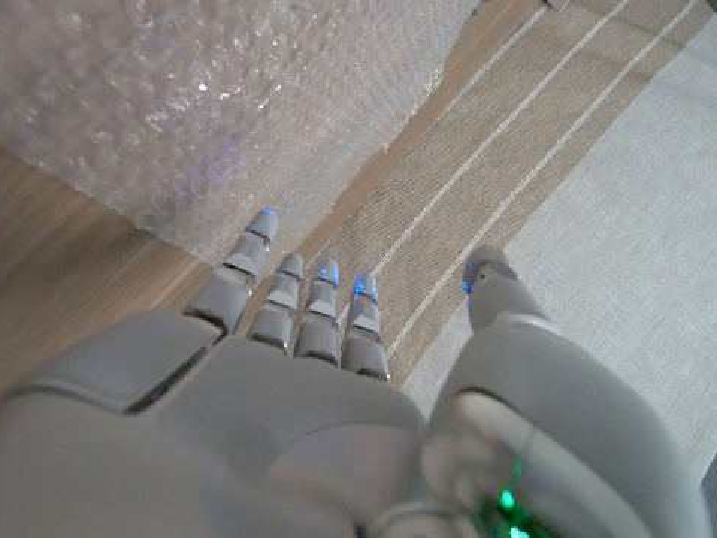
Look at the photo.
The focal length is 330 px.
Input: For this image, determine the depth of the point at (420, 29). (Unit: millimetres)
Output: The camera is 302mm from the point at (420, 29).
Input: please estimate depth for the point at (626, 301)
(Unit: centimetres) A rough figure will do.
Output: It's roughly 69cm from the lens.
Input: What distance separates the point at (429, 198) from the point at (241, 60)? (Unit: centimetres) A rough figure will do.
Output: The distance is about 56cm.
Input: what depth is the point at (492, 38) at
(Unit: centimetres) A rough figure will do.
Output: I'd say 60cm.
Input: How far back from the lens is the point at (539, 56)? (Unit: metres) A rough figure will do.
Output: It's roughly 0.76m from the lens.
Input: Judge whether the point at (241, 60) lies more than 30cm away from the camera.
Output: no
